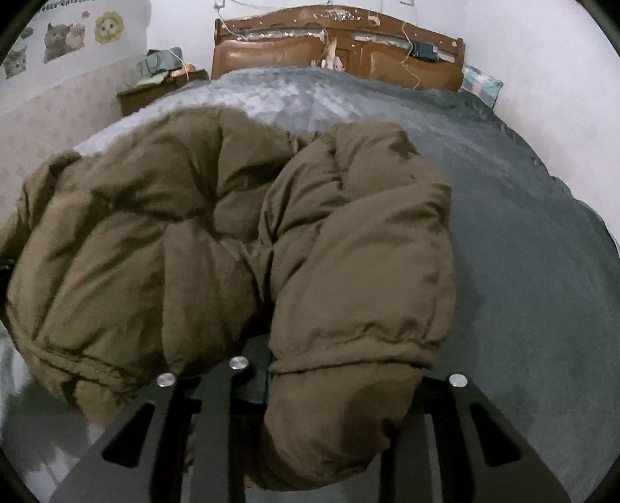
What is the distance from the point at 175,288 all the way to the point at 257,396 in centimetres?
6.0

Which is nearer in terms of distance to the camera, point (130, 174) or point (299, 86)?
point (130, 174)

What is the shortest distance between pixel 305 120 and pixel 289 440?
69.9 centimetres

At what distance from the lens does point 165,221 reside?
116mm

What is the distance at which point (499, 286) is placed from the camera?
24.3 centimetres

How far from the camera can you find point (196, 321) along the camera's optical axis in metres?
0.093

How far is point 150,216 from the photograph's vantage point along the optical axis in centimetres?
11.2

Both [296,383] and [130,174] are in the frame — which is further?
[130,174]

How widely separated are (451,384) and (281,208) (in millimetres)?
117

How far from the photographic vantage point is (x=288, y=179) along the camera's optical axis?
13.8 centimetres

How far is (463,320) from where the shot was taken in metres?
0.215

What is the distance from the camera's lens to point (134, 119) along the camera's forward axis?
701 millimetres

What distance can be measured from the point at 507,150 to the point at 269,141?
980 mm

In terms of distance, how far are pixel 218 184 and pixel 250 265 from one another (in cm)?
6.2

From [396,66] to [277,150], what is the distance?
66.95 inches

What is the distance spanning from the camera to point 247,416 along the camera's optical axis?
0.061m

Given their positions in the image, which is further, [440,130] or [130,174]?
[440,130]

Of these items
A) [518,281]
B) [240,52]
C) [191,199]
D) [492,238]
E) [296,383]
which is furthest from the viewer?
[240,52]

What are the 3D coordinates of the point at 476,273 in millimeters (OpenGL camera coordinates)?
(210, -27, -259)

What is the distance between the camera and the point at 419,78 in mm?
1212

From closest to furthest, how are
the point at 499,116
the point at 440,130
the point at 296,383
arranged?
the point at 296,383 → the point at 440,130 → the point at 499,116

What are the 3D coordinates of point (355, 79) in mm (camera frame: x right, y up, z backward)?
(256, 989, -1137)

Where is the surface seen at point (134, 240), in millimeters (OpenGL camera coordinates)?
(-87, 6, -99)
